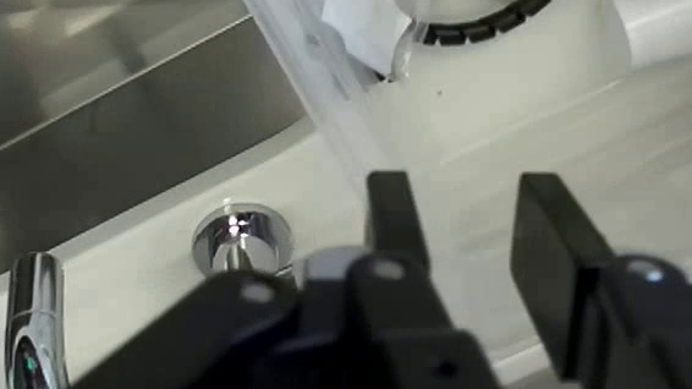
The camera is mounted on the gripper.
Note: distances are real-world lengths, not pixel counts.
How much distance lies between the spot at pixel (248, 29) and the spot at pixel (596, 37), point to point?
~25.0 centimetres

The spot at pixel (589, 308) from the spot at pixel (5, 222), distance?
~58.5 centimetres

Is the spot at pixel (305, 18) out past 59 centimetres from the camera? Return a boolean.
false

Range to the spot at pixel (589, 308)?
~13.3 centimetres

